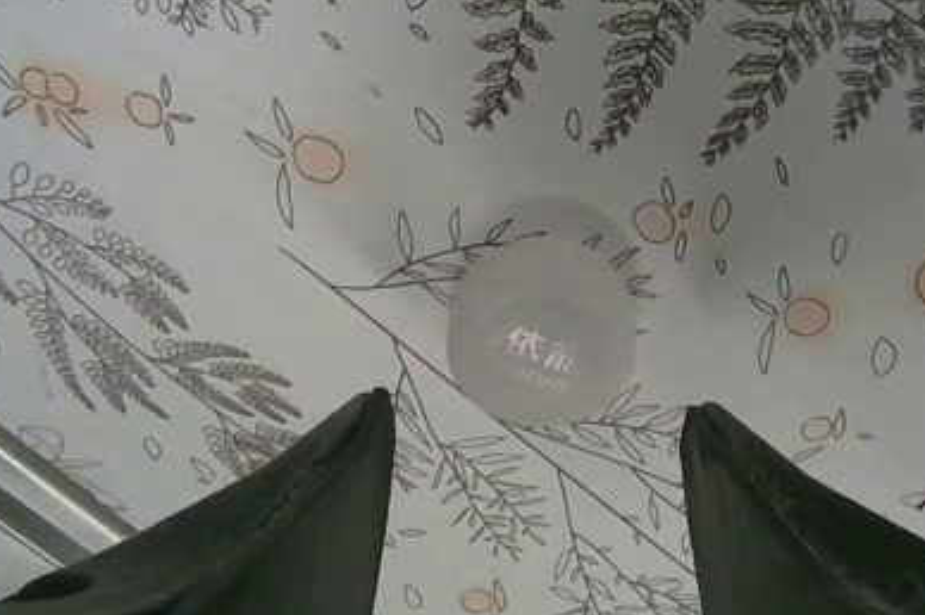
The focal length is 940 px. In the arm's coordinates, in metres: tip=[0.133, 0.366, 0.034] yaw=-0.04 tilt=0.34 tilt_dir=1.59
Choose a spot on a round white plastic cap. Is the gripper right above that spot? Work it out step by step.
Round white plastic cap: pixel (542, 339)
Going straight down, the gripper lands at: (537, 367)
Error right in the image ≈ 0.001 m
Error up in the image ≈ 0.004 m
Image right, in the arm's axes = (cos(yaw), sin(yaw)) = (cos(-0.04), sin(-0.04)) = (0.999, -0.040)
Image up, in the arm's axes = (-sin(yaw), cos(yaw)) = (0.040, 0.999)
Move = error right * image right + error up * image up = 0.001 * (0.999, -0.040) + 0.004 * (0.040, 0.999) = (0.001, 0.004) m
New position = tip + move = (0.133, 0.366) + (0.001, 0.004) = (0.134, 0.370) m
Length of the move = sqrt(0.001^2 + 0.004^2) = 0.004 m
Lined up (within 0.02 m)? 0.004 < 0.02, so yes
